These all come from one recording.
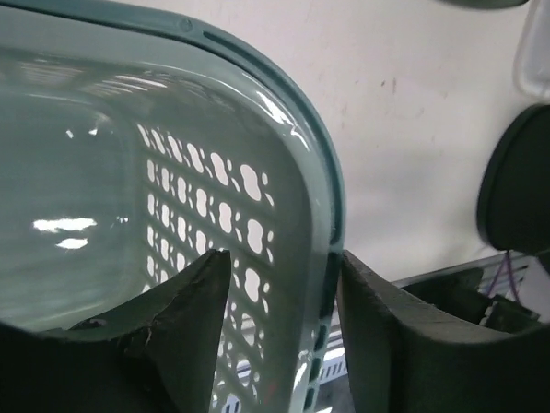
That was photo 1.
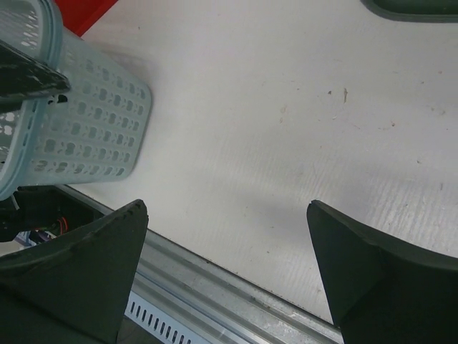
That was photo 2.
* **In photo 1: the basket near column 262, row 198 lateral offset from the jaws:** left 7 mm
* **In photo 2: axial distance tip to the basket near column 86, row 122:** 152 mm
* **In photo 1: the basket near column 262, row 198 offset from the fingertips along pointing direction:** 13 mm
